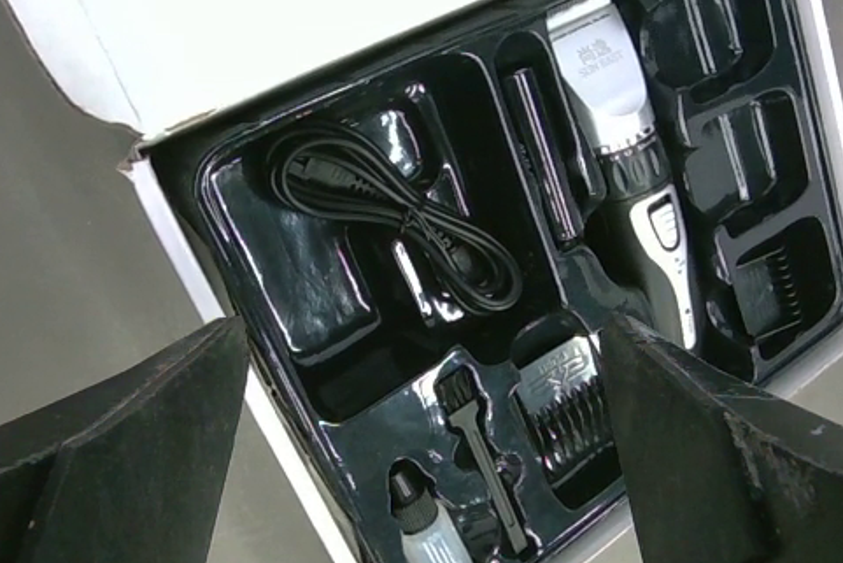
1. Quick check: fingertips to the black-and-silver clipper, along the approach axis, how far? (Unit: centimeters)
11.4cm
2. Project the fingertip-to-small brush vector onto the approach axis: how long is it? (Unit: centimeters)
2.1cm
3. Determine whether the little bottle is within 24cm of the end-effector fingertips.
Yes
